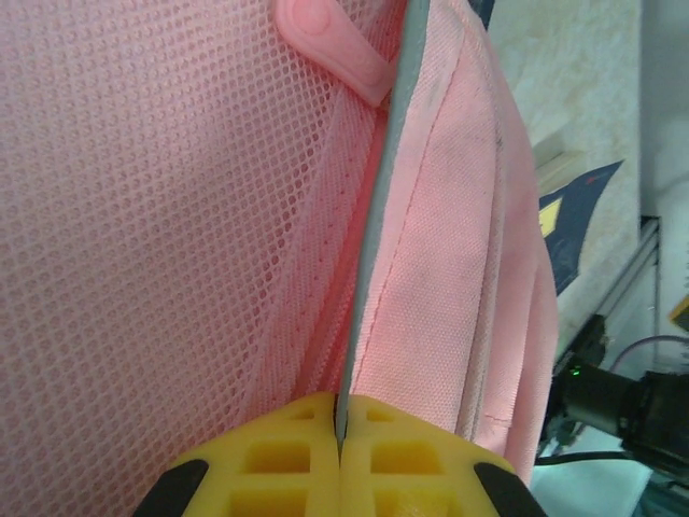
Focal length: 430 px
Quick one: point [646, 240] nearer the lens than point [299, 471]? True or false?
False
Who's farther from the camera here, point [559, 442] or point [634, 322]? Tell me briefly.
Point [634, 322], I'd say.
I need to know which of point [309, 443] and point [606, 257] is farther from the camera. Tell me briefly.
That's point [606, 257].
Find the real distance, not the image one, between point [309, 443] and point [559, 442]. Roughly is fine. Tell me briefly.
The distance is about 53 cm.
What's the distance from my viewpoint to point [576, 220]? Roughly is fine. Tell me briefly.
Close to 37 cm.
